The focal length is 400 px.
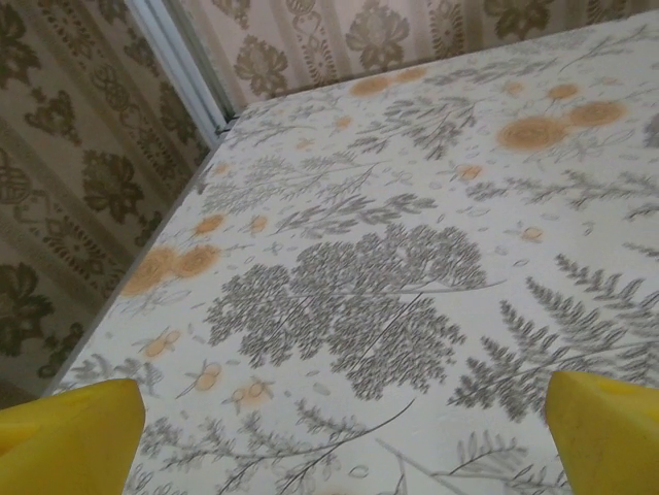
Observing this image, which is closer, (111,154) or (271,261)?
(271,261)

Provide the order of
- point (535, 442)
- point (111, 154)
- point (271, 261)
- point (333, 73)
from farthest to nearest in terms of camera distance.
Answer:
point (333, 73)
point (111, 154)
point (271, 261)
point (535, 442)

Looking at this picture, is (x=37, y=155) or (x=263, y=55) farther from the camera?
(x=263, y=55)

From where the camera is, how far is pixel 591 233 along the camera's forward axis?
0.637 feet

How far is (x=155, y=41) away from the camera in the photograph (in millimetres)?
434

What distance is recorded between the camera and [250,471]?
0.163 meters

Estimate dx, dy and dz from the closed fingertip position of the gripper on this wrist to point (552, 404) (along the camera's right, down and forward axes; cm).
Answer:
(4.8, 0.1, -0.3)

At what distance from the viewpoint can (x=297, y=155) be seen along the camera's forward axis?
341 mm

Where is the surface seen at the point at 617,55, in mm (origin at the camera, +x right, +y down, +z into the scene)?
(215, -145, 300)

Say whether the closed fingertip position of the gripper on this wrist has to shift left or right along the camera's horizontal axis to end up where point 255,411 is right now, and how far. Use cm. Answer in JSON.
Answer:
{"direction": "left", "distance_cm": 3.7}

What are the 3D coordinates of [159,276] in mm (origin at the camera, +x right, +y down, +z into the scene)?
(-121, 20, 279)

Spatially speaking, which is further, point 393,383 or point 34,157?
point 34,157

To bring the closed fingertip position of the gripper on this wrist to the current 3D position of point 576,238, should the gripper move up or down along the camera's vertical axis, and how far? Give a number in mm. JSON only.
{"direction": "up", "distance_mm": 39}

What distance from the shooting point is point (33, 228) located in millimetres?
306

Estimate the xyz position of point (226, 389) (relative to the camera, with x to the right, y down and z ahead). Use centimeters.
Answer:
(-5.2, 6.9, 19.6)

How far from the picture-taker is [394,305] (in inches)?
7.89

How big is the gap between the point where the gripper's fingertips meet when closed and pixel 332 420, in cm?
8.4

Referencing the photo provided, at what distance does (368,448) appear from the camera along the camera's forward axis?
0.512 feet

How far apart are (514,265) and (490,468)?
0.095 m

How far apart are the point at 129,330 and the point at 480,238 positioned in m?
0.216

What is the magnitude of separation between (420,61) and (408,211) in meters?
0.267

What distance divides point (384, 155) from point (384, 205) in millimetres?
60

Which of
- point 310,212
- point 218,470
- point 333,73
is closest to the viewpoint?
point 218,470

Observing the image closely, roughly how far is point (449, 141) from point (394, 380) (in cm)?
18.3

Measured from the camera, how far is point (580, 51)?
0.320m

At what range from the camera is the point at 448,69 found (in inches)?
14.54
